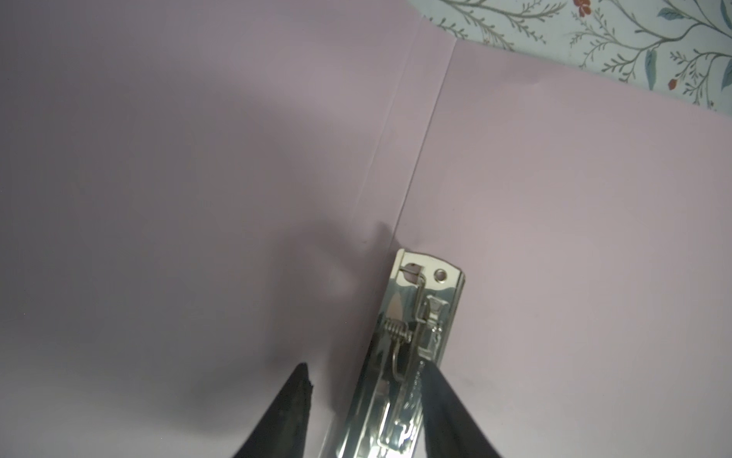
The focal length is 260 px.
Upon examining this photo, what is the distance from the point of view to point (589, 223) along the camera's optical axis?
143 mm

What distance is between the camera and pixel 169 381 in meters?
0.10

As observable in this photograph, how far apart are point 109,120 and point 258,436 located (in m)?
0.11

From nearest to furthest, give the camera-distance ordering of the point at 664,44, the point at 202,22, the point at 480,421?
the point at 202,22 → the point at 480,421 → the point at 664,44

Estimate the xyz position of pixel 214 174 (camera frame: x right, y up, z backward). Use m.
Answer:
(-0.059, 0.020, -0.101)

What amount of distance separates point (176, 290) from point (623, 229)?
8.84 inches

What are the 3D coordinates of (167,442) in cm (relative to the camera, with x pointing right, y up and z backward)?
(-7.3, -7.3, -9.5)

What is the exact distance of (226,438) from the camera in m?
0.10

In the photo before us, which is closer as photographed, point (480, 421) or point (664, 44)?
point (480, 421)

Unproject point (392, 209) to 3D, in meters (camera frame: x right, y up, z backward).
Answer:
(0.012, 0.008, -0.121)

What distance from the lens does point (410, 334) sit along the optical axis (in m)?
0.11

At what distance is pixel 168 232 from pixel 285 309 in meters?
0.05

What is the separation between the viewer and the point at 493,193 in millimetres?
132

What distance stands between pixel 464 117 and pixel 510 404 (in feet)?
0.44

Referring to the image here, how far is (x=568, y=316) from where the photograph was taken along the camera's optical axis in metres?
0.14

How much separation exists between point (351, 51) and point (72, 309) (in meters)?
0.14

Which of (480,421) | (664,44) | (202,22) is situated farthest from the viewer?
(664,44)

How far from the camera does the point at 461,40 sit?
0.14 meters

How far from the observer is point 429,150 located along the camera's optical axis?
0.415ft

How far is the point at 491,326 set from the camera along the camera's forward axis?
0.417 ft

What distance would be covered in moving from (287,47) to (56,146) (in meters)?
0.09

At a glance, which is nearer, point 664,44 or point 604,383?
point 604,383

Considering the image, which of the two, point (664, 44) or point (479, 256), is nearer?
point (479, 256)
